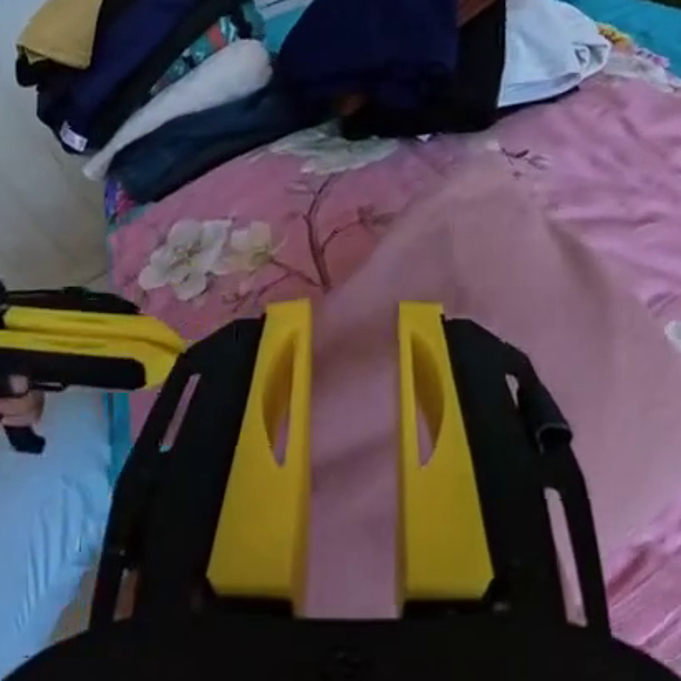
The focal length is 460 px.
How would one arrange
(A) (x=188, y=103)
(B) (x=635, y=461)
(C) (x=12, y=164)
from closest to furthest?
(B) (x=635, y=461)
(A) (x=188, y=103)
(C) (x=12, y=164)

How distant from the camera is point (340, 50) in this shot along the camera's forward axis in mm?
382

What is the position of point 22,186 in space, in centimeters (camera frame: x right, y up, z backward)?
(-81.2, 37.7, -97.5)

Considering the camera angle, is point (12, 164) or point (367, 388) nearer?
point (367, 388)

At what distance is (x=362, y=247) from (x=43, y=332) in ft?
0.902

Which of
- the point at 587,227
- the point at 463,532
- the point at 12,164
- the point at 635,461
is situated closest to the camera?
the point at 463,532

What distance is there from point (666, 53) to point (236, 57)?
0.610 metres

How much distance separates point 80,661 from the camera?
0.045 m

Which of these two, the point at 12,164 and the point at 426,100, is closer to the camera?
the point at 426,100

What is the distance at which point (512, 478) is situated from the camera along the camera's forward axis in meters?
0.074

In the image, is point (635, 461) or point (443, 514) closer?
point (443, 514)

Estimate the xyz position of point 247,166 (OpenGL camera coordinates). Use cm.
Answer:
(-11.0, 20.4, -51.5)

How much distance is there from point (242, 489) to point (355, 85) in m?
0.418

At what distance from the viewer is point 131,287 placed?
1.528ft

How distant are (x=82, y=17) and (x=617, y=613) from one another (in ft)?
2.237

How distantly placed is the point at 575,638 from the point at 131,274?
1.687ft

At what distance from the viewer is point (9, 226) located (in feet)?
3.382

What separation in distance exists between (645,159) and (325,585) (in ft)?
1.515

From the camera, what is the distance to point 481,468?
0.076 metres

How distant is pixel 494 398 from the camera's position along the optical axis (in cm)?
8.9

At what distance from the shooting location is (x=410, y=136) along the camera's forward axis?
469mm

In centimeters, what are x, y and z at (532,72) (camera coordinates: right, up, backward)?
(19.6, 26.7, -39.6)

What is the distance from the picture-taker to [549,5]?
39.3 cm
